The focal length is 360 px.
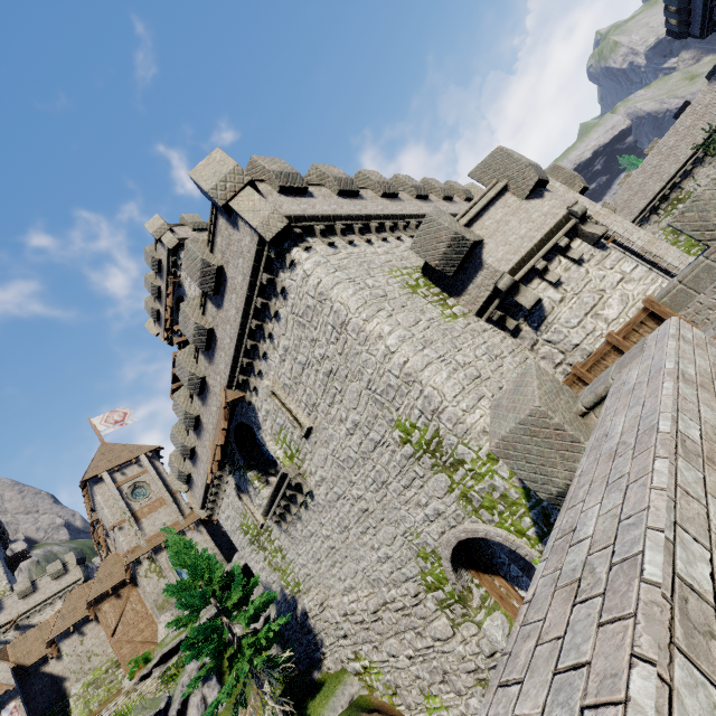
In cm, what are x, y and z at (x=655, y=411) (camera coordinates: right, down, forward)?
(250, 45, 301)

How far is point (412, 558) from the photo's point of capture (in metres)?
11.6

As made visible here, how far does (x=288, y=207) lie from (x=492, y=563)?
1336 centimetres

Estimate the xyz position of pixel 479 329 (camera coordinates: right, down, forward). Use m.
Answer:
(3.95, -0.93, 11.66)

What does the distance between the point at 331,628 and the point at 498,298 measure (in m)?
15.3

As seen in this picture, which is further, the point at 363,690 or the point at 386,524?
the point at 363,690

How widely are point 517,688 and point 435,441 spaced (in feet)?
26.4

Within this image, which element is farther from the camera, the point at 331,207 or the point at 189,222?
the point at 189,222

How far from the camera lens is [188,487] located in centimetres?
2353

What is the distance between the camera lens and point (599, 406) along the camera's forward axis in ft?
18.6

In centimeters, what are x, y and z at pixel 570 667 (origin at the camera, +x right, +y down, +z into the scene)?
(90, 131, 152)

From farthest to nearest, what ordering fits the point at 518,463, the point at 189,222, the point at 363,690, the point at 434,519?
the point at 189,222, the point at 363,690, the point at 434,519, the point at 518,463

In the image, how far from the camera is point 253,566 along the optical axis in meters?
21.2

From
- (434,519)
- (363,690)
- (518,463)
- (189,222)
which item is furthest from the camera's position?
(189,222)

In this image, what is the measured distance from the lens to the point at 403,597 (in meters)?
12.4

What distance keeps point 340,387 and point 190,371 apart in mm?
8845

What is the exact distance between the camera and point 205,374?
54.9 feet

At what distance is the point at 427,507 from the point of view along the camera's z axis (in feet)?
34.4

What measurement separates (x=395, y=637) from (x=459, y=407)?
9.72m

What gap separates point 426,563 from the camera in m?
11.2

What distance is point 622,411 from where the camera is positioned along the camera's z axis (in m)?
3.74

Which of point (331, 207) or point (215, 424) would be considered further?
point (215, 424)

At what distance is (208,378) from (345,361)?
8.73 metres
